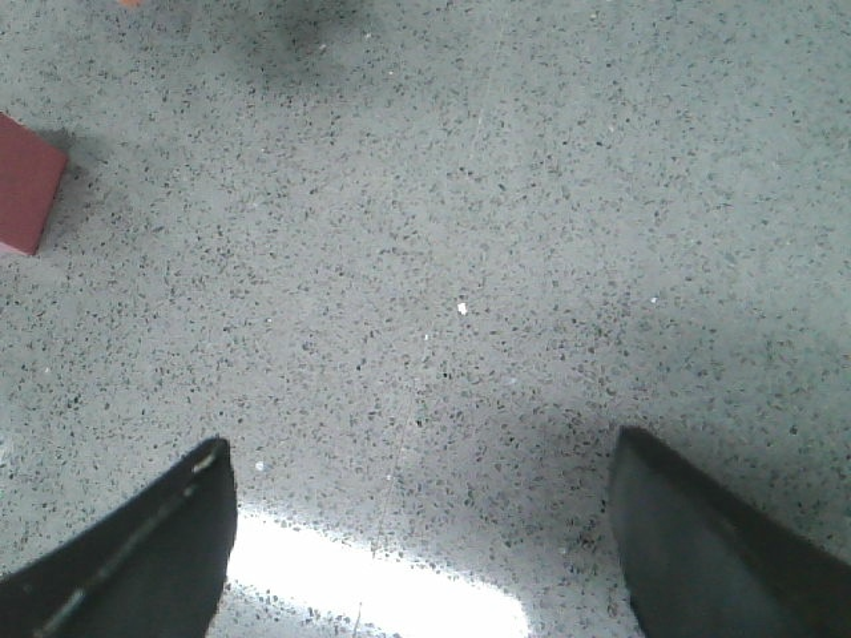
Q1. Pushed sideways the long way to the frame's border, which border does the pink block at (31, 162) hit, right or left?
A1. right

Q2. To protect a centred gripper from the pink block at (31, 162), on which side should a bumper pad go, left or right?
A2. left

Q3. Which direction, left or right, would the bright glare strip travel in this view if relocated to the gripper's other side?
A3. right

Q4. Reading the photo as a north-up map, which of the bright glare strip or the pink block at (31, 162) would you reach first when walking in from its northern edge?
A4. the pink block

Q5. Measuring in pixels up from the bottom edge of the photo, is the bright glare strip at a lesser height than the pink block at (31, 162)?
A5. yes

